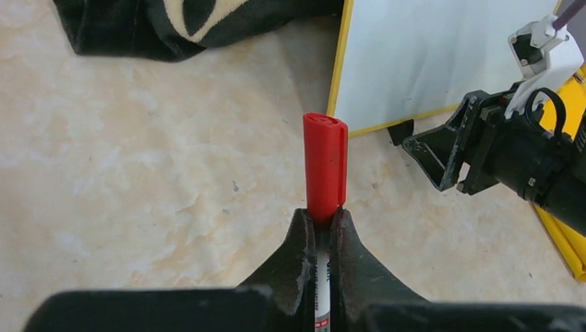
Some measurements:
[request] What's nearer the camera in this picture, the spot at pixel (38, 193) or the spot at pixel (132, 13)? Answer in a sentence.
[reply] The spot at pixel (38, 193) is closer.
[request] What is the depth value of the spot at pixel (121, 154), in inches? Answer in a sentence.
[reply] I'd say 13.4 inches.
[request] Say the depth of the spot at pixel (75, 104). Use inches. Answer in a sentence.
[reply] Its depth is about 13.4 inches.
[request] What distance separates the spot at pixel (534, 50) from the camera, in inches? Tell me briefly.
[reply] Around 11.6 inches.
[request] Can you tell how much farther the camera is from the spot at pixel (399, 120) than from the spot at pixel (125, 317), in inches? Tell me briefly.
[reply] Approximately 15.9 inches.
